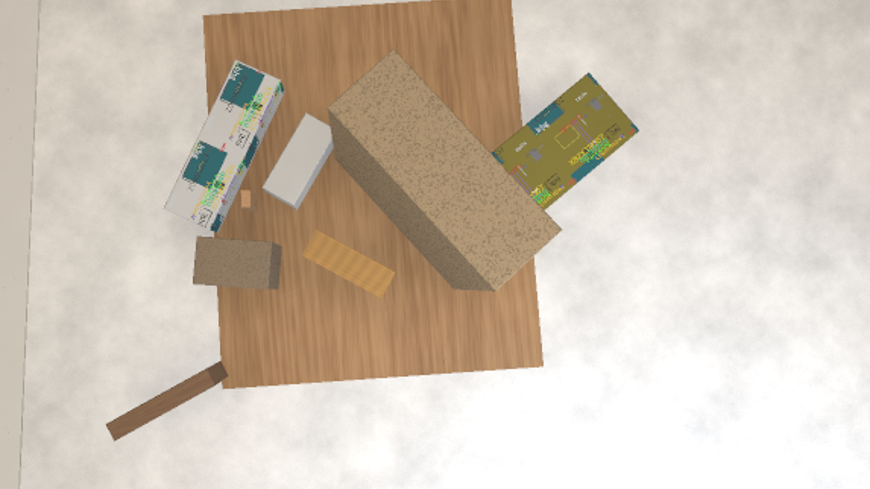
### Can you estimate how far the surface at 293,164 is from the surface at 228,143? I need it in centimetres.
6 cm

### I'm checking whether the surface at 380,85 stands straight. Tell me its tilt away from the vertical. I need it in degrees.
90 degrees

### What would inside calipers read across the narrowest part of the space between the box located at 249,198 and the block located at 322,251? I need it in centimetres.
6 cm

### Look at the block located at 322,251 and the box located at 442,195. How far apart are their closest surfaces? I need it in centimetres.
3 cm

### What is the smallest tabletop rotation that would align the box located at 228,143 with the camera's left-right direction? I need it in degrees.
66 degrees

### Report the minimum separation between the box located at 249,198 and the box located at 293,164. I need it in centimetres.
1 cm

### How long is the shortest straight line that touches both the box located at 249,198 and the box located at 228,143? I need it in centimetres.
1 cm

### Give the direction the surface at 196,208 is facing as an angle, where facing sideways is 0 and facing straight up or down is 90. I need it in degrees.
90 degrees

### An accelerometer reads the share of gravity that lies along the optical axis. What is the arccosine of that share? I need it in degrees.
6 degrees

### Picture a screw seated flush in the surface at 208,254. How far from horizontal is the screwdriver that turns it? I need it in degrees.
90 degrees

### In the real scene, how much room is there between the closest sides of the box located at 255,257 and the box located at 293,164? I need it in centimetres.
4 cm

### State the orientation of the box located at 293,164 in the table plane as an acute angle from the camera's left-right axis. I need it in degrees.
61 degrees

